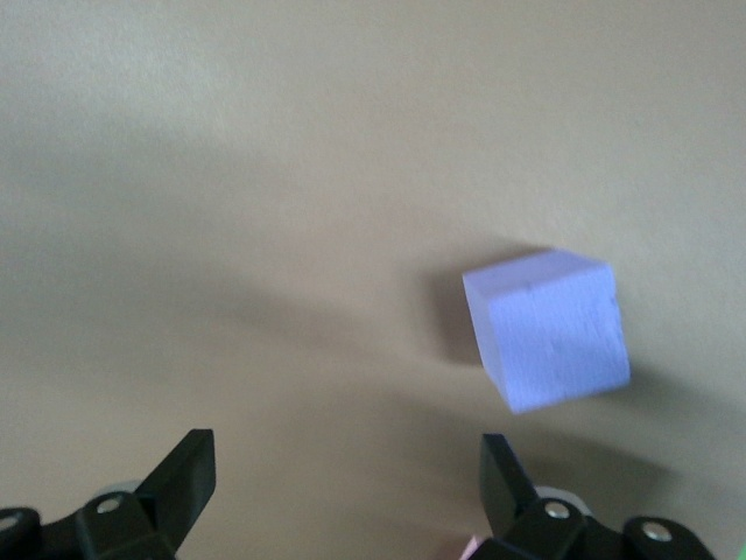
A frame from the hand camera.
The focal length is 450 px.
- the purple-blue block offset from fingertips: 8.6cm to the right, then 4.7cm up, then 4.5cm forward
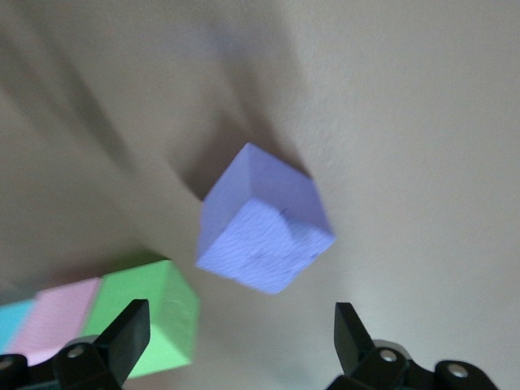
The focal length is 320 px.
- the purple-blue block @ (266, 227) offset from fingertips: 1.2cm to the right, then 4.6cm up, then 0.7cm forward
